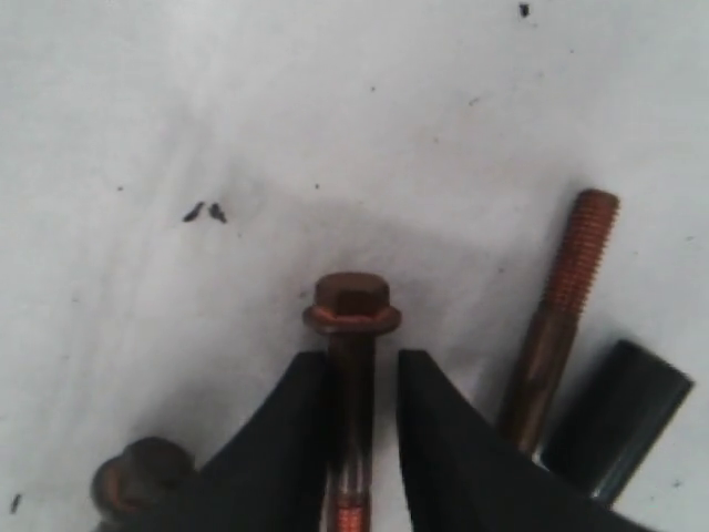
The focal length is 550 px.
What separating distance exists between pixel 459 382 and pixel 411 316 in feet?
0.07

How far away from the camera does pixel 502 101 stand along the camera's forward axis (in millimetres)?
123

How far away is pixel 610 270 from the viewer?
132mm

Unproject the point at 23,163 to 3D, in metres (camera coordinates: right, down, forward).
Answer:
(-0.067, -0.016, 0.112)

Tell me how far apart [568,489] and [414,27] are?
0.09 m

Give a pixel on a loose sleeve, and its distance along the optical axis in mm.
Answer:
(614, 416), 121 mm

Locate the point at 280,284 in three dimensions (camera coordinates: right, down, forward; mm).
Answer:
(-17, 9, 122)

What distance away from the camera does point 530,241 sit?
0.13m

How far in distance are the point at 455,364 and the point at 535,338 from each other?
0.065 feet

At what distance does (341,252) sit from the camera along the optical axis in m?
0.12

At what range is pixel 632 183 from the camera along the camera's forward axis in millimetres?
130

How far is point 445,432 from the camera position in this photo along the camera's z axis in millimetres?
82

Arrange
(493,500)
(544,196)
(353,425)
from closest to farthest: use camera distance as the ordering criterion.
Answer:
(493,500)
(353,425)
(544,196)

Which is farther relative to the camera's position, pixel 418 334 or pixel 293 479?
pixel 418 334

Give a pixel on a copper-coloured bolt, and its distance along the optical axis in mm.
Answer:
(352, 304), 101 mm

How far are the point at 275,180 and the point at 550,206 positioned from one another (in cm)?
6.3

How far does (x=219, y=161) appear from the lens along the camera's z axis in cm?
11.7

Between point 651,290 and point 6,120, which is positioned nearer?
point 6,120

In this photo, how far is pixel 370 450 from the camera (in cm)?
11.0
